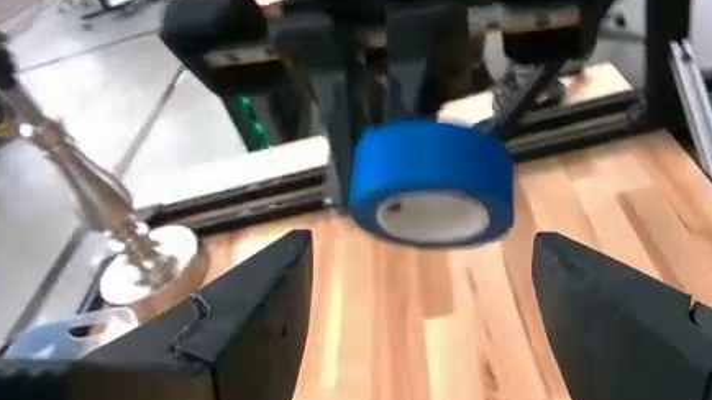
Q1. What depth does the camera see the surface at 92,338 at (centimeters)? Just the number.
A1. 64.4

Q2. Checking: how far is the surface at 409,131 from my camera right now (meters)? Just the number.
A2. 0.183

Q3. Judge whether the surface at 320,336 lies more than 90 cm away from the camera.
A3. no

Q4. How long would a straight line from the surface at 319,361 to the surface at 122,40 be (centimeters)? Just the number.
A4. 528.3

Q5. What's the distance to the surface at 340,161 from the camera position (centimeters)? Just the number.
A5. 21.2

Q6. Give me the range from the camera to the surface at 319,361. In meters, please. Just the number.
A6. 0.528

